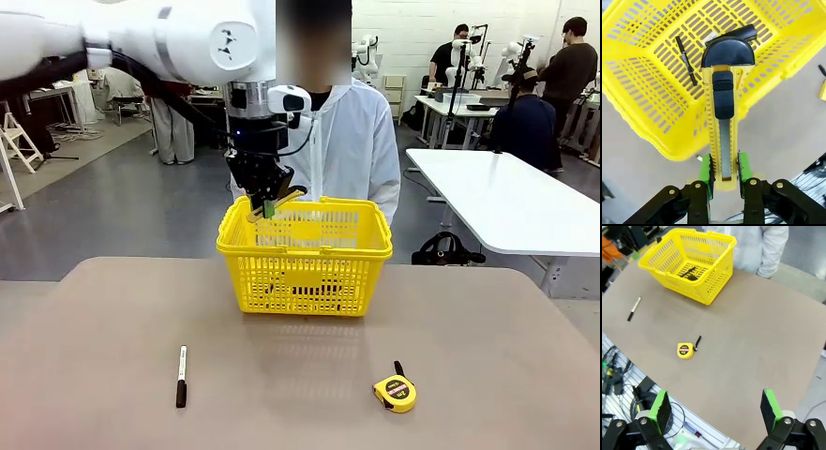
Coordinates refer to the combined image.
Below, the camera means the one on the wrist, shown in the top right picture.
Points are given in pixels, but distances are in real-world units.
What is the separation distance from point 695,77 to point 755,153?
26.0 cm

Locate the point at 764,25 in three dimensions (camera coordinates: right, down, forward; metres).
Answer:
(0.121, -0.209, 0.358)

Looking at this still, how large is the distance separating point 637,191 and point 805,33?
66.5 centimetres

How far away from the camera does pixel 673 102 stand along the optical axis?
345 mm

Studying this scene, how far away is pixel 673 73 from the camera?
396 mm

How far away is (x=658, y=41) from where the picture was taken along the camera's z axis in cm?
37.2

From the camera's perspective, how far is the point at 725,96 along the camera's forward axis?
0.376ft

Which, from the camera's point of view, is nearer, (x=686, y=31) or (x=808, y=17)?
(x=808, y=17)

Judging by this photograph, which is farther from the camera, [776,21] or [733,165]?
[776,21]

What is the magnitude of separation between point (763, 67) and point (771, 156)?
11.12 inches

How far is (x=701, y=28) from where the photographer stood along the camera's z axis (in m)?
0.363

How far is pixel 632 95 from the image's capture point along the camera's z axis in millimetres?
256

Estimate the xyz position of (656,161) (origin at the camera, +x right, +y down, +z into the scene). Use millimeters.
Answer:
(-173, 149, 474)

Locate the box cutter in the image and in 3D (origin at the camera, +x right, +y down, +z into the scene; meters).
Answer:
(722, 116), at (0.006, 0.004, 0.122)

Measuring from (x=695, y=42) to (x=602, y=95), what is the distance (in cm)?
31.7

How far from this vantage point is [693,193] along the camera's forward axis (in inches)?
4.04

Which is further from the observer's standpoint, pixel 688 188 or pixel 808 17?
pixel 808 17

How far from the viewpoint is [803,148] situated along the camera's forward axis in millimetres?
440

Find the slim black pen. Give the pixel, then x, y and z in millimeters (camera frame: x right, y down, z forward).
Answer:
(686, 60), at (-63, -118, 376)

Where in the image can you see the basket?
(643, 103)
